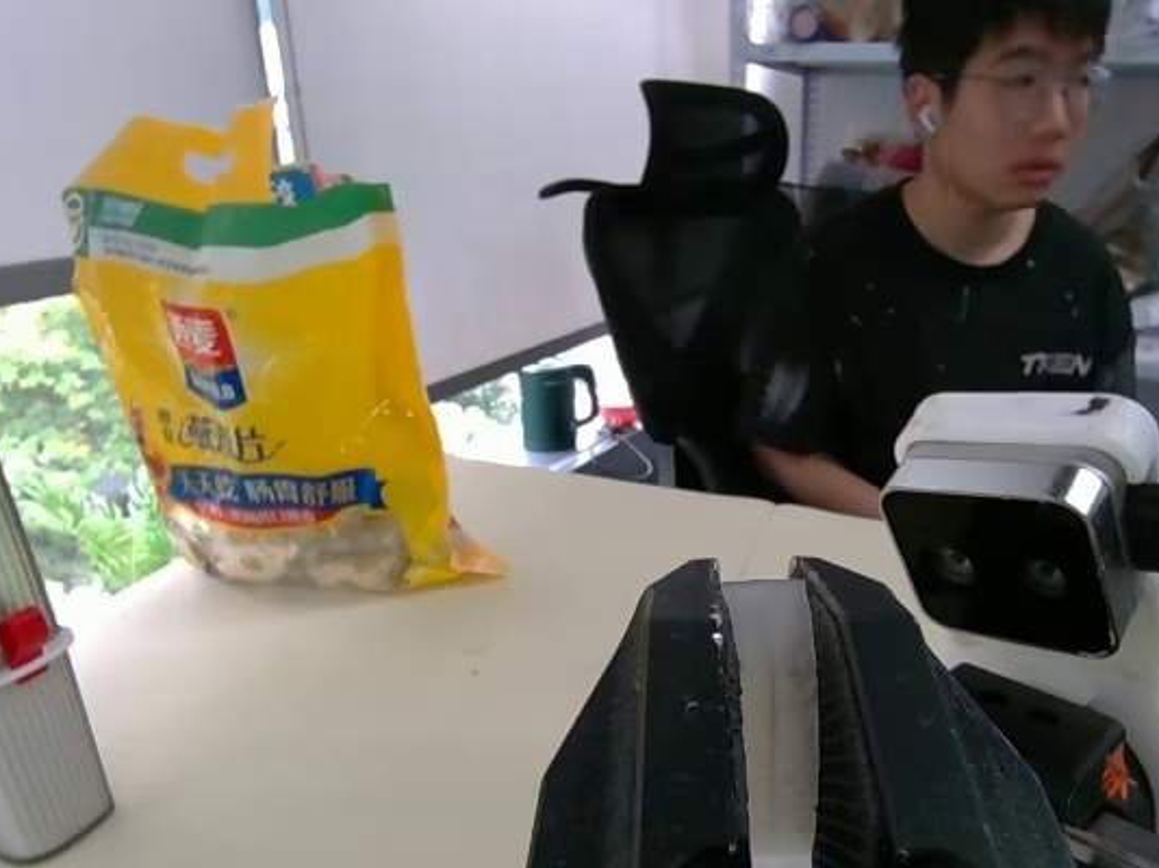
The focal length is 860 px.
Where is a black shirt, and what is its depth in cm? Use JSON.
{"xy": [880, 324], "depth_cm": 98.1}
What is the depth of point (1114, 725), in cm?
16.3
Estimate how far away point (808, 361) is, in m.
1.02
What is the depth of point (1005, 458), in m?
0.16
